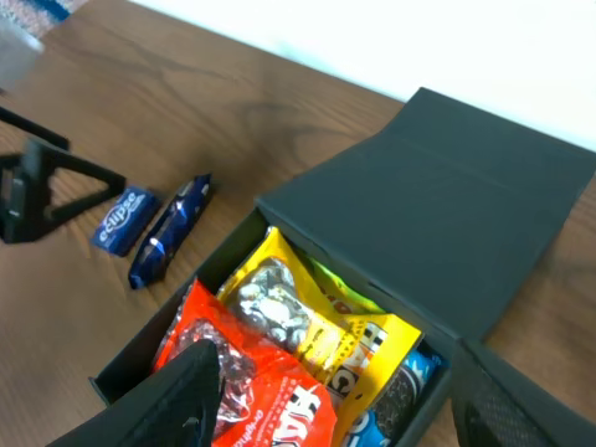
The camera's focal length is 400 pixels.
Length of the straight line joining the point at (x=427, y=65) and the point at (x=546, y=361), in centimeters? ~31.5 centimeters
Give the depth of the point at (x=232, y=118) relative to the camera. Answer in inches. ~20.5 inches
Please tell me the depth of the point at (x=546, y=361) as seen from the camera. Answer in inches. ~11.3 inches
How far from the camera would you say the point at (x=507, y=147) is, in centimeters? ~38.2 centimeters
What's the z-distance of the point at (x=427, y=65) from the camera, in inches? ~16.9 inches
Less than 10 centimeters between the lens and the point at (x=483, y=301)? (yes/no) No
